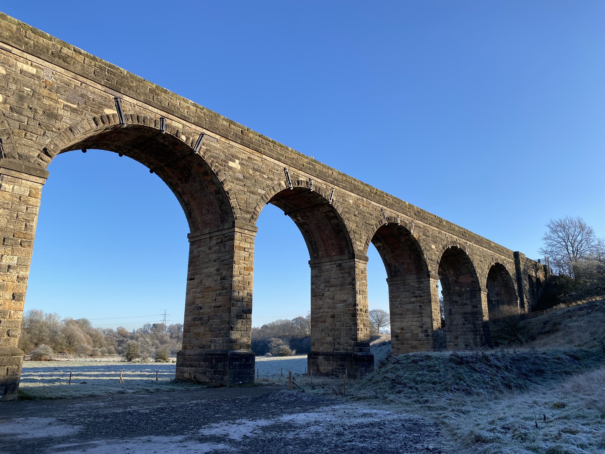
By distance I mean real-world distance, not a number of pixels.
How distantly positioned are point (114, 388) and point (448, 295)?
23.6 m

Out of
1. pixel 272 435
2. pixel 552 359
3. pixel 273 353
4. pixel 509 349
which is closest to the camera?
pixel 272 435

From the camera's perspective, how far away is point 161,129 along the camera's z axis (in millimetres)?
13203

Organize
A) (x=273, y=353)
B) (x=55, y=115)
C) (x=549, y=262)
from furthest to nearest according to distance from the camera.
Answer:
(x=273, y=353) → (x=549, y=262) → (x=55, y=115)

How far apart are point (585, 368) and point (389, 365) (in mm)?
8527

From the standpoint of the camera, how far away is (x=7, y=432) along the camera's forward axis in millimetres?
6566

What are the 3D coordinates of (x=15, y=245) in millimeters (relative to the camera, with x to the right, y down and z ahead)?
(-6398, 403, 9625)

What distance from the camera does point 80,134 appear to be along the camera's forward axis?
37.4 ft

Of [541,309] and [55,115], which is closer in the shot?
[55,115]

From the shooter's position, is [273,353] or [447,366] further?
[273,353]

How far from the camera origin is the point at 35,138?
10.4 meters

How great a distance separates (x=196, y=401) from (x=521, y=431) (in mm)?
7132

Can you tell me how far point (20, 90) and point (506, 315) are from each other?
106ft

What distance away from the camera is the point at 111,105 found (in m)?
12.3

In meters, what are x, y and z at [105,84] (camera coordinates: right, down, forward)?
(-5.57, -4.03, 12.21)

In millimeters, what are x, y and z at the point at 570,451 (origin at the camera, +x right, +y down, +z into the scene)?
(3346, 2794, 5383)

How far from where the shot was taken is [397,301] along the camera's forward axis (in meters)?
24.6

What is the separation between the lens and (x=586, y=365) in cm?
1714

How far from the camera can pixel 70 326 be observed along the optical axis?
58.2 meters

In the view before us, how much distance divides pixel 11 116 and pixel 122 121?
2.85 meters

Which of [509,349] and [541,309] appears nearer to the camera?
[509,349]

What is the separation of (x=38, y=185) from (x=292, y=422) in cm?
790

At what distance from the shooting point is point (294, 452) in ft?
19.7
